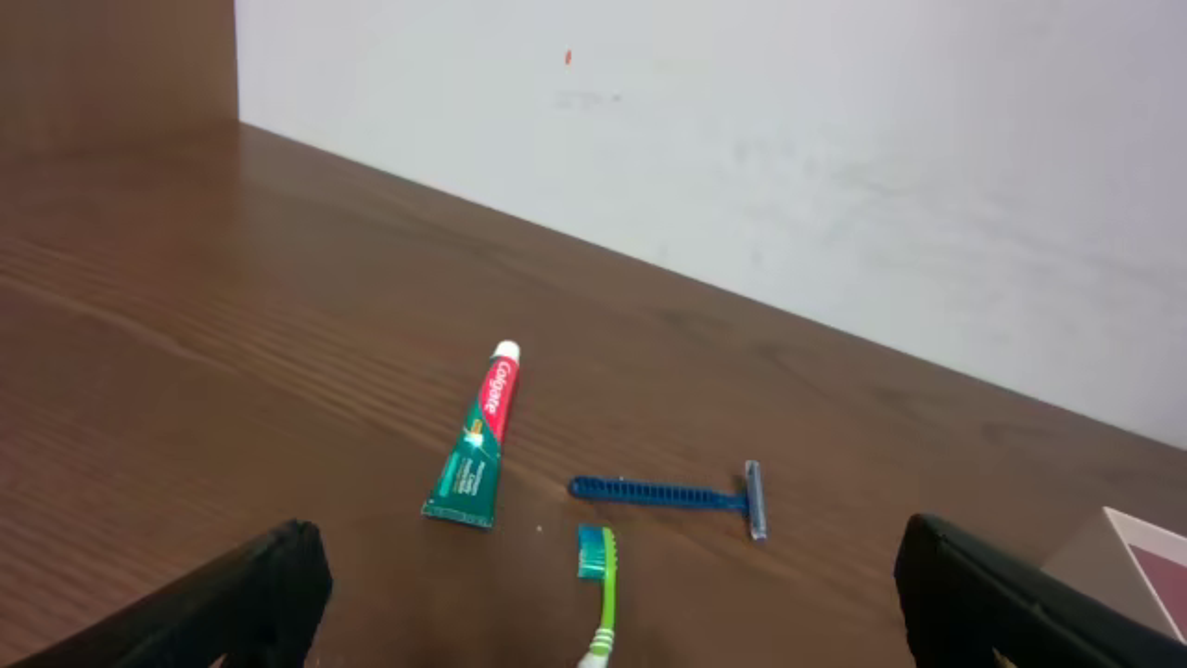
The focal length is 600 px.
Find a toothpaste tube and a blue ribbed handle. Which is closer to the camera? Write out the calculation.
Toothpaste tube: at (459, 501), depth ≈ 29.6 cm
Blue ribbed handle: at (587, 488), depth ≈ 33.1 cm
Comparison: 29.6 < 33.1
Closer to the camera: toothpaste tube
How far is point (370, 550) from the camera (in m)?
0.27
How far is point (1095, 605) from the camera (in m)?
0.07
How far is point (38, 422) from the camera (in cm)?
28.3
